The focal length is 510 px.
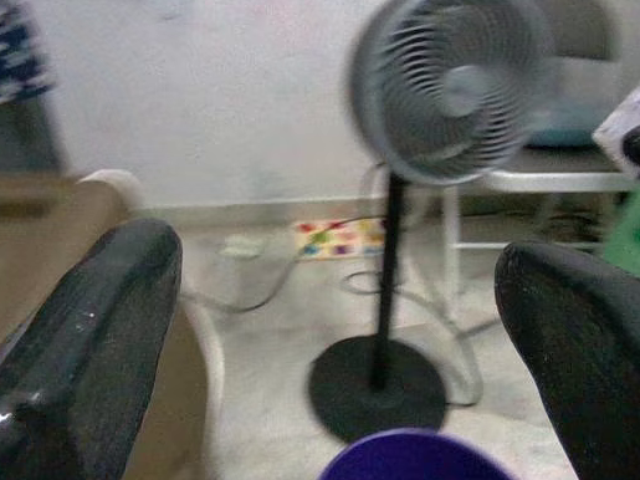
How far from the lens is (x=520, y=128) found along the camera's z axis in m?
0.671

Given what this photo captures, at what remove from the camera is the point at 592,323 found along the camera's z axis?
0.073 meters

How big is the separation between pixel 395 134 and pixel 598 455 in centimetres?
58.2

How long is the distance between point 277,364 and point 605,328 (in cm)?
106.8

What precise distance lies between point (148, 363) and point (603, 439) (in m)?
0.070

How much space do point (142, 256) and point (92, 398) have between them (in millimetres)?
24

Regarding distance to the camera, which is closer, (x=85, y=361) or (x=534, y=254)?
(x=85, y=361)

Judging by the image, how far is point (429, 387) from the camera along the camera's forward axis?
1037 mm

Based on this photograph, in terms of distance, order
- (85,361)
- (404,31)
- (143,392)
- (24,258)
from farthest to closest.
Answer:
(404,31), (24,258), (143,392), (85,361)

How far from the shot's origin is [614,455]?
2.79 inches

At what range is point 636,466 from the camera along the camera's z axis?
6.6 centimetres

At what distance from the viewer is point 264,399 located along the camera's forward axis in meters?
1.023

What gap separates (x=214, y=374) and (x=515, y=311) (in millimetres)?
367

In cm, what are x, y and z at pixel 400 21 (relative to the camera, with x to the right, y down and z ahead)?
(9.1, -24.7, 56.7)

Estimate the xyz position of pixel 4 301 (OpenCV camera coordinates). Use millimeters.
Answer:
(-151, 29, 238)

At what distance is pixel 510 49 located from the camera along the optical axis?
0.628 m

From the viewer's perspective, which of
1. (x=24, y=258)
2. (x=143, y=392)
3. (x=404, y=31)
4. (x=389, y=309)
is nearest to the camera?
(x=143, y=392)

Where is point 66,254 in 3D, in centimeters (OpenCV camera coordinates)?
(-13.5, 0.8, 26.6)

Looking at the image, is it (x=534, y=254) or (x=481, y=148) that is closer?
(x=534, y=254)

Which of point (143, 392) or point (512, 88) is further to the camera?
point (512, 88)

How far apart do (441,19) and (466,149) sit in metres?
0.171

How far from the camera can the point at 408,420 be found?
97.2 cm

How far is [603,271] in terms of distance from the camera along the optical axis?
79 millimetres
